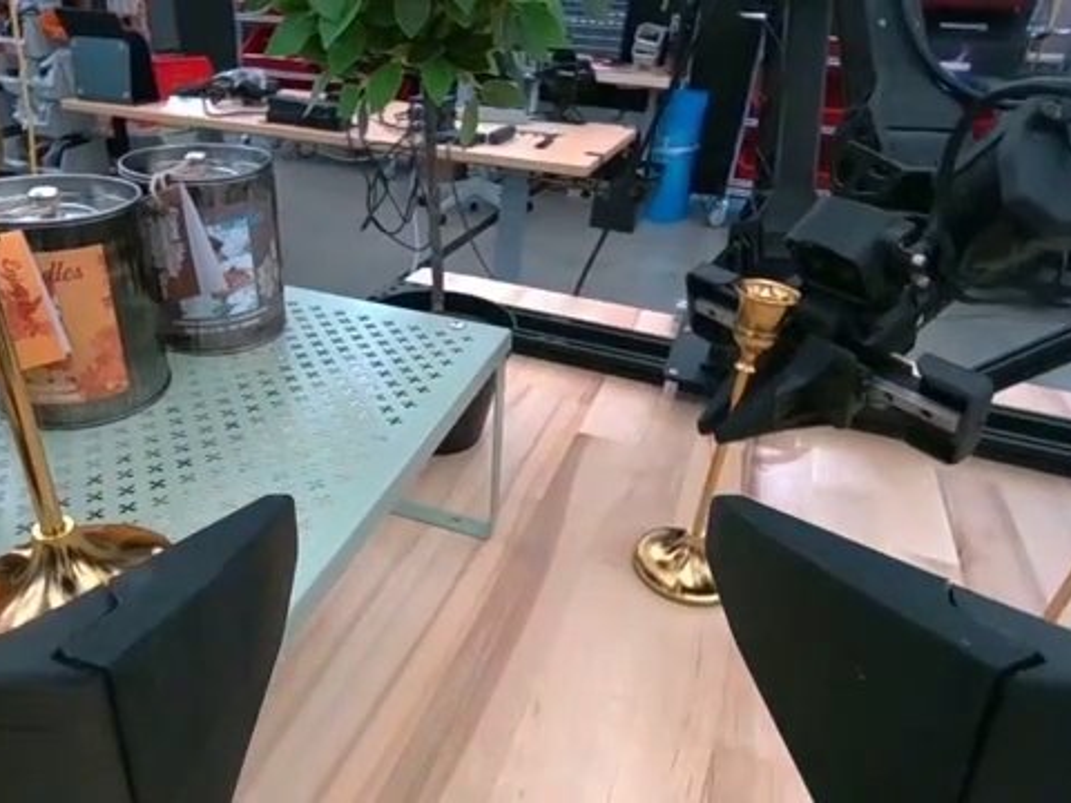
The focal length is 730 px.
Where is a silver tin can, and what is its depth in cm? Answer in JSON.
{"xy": [210, 237], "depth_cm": 34.0}
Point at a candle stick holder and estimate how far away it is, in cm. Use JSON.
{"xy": [672, 565], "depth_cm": 45.9}
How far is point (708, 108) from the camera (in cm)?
375.7
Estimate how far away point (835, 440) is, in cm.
61.8
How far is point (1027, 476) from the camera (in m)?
0.582
